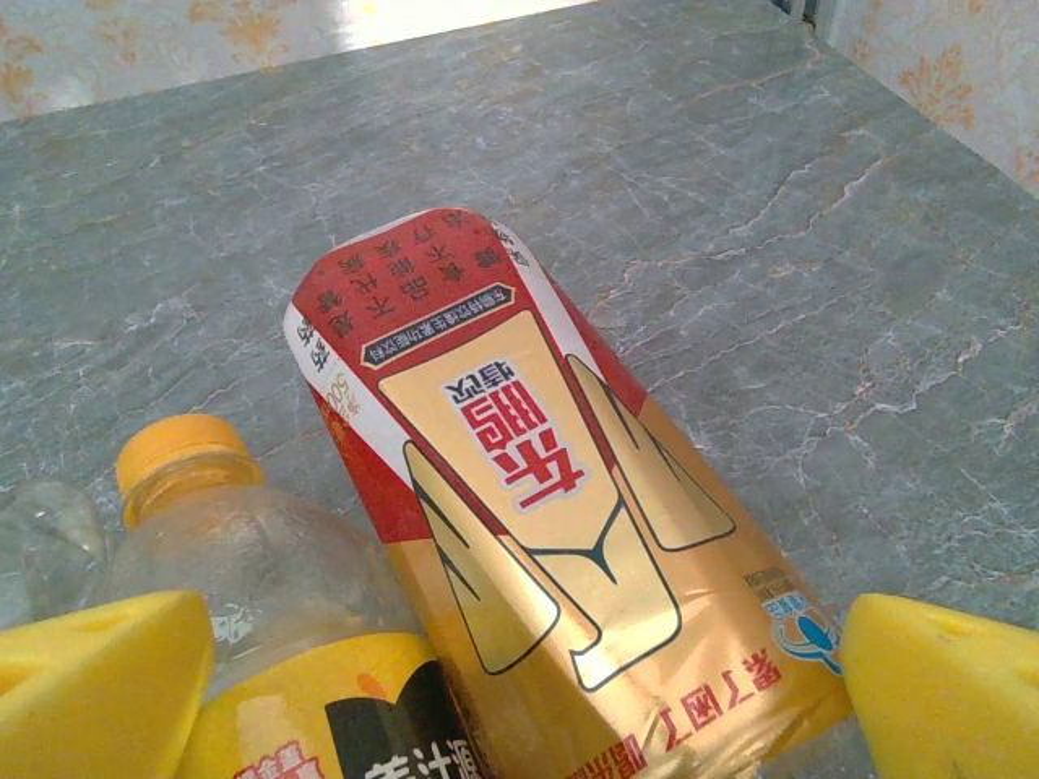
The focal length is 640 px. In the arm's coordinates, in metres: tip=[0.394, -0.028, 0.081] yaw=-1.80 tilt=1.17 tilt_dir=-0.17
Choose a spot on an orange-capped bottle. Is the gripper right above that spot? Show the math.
Orange-capped bottle: pixel (244, 601)
Where the gripper would land: (531, 632)
Offset right in the image ~ -0.052 m
Offset up in the image ~ 0.009 m
Image right, in the arm's axes = (cos(yaw), sin(yaw)) = (cos(-1.80), sin(-1.80)) = (-0.227, -0.974)
Image up, in the arm's axes = (-sin(yaw), cos(yaw)) = (0.974, -0.227)
Move = offset right * image right + offset up * image up = -0.052 * (-0.227, -0.974) + 0.009 * (0.974, -0.227) = (0.021, 0.049) m
New position = tip + move = (0.394, -0.028) + (0.021, 0.049) = (0.415, 0.021) m
Length of the move = sqrt(0.021**2 + 0.049**2) = 0.053 m
Lined up (within 0.02 m)? 0.053 >= 0.02, so no
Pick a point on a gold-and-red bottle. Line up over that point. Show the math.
Gold-and-red bottle: pixel (551, 502)
Where the gripper would land: (531, 632)
Offset right in the image ~ 0.003 m
Offset up in the image ~ 0.020 m
Image right, in the arm's axes = (cos(yaw), sin(yaw)) = (cos(-1.80), sin(-1.80)) = (-0.227, -0.974)
Image up, in the arm's axes = (-sin(yaw), cos(yaw)) = (0.974, -0.227)
Move = offset right * image right + offset up * image up = 0.003 * (-0.227, -0.974) + 0.020 * (0.974, -0.227) = (0.019, -0.007) m
New position = tip + move = (0.394, -0.028) + (0.019, -0.007) = (0.413, -0.035) m
Length of the move = sqrt(0.019**2 + (-0.007)**2) = 0.02025 m
Lined up before the move (within 0.02 m)? 0.02025 >= 0.02, so no
